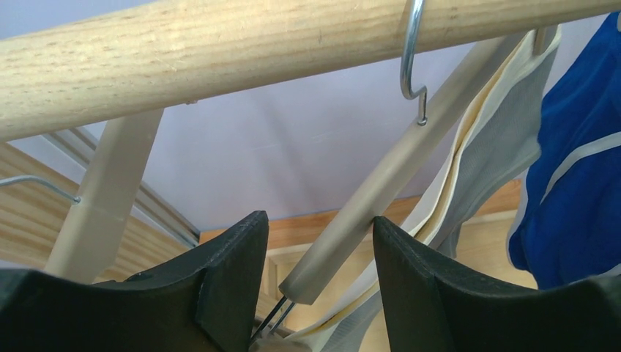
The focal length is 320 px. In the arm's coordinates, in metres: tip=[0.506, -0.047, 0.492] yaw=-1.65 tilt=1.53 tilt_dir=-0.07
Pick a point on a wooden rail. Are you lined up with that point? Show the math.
Wooden rail: pixel (220, 59)
Going straight down, the gripper lands at: (314, 218)
Offset right in the image ≈ -0.007 m
Offset up in the image ≈ -0.004 m
Image right, in the arm's axes = (cos(yaw), sin(yaw)) = (cos(-1.65), sin(-1.65)) = (-0.079, -0.997)
Image up, in the arm's axes = (-sin(yaw), cos(yaw)) = (0.997, -0.079)
Move = offset right × image right + offset up × image up = -0.007 × (-0.079, -0.997) + (-0.004) × (0.997, -0.079) = (-0.003, 0.007) m
Target = tip + move = (0.506, -0.047) + (-0.003, 0.007) = (0.503, -0.040) m
Length of the move = √((-0.003)² + 0.007²) = 0.008 m
Lined up (within 0.02 m)? 0.008 < 0.02, so yes
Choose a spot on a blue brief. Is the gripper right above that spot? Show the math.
Blue brief: pixel (579, 205)
Going straight down, the gripper lands at: (314, 218)
Offset right in the image ≈ 0.181 m
Offset up in the image ≈ 0.055 m
Image right, in the arm's axes = (cos(yaw), sin(yaw)) = (cos(-1.65), sin(-1.65)) = (-0.079, -0.997)
Image up, in the arm's axes = (-sin(yaw), cos(yaw)) = (0.997, -0.079)
Move = offset right × image right + offset up × image up = 0.181 × (-0.079, -0.997) + 0.055 × (0.997, -0.079) = (0.041, -0.185) m
Target = tip + move = (0.506, -0.047) + (0.041, -0.185) = (0.547, -0.232) m
Length of the move = √(0.041² + (-0.185)²) = 0.189 m
Lined up (within 0.02 m)? 0.189 ≥ 0.02, so no
